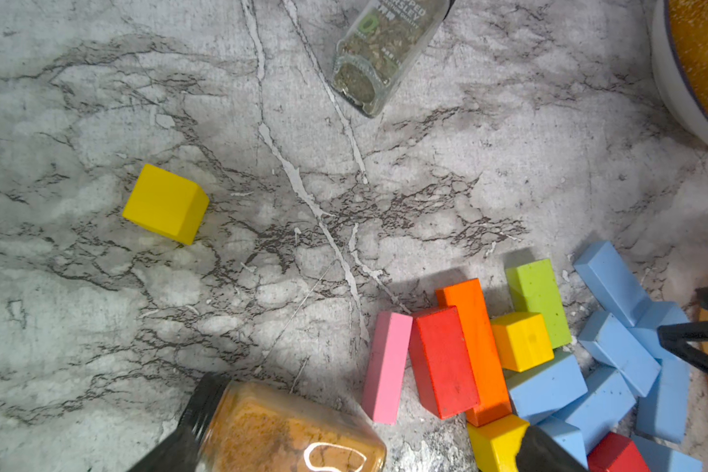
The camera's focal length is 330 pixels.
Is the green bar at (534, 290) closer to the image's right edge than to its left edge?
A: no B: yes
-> B
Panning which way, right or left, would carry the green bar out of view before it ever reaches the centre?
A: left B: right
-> A
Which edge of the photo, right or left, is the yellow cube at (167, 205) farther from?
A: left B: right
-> B
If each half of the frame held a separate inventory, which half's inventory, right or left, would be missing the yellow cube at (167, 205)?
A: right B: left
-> A
